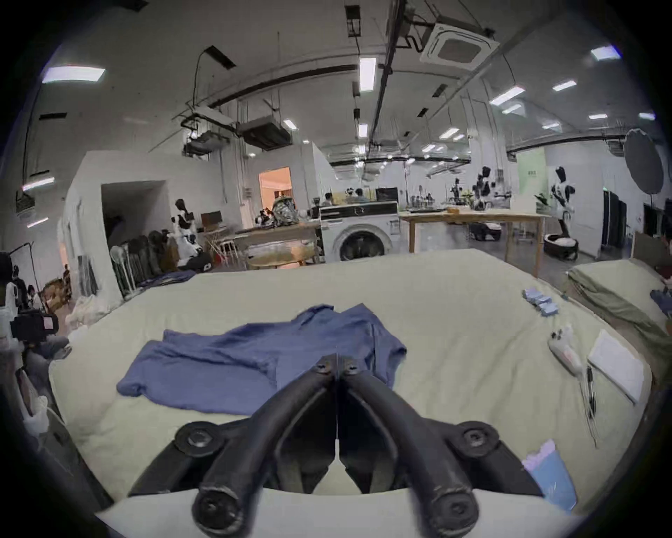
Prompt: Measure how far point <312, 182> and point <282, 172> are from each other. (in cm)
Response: About 113.5 centimetres

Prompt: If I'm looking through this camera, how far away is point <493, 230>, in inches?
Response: About 126.1 inches

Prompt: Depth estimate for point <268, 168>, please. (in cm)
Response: About 590.2 centimetres

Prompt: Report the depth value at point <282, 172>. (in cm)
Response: About 606.2 centimetres

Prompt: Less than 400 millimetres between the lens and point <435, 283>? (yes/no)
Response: No

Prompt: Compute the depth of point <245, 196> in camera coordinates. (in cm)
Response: About 587.8 centimetres

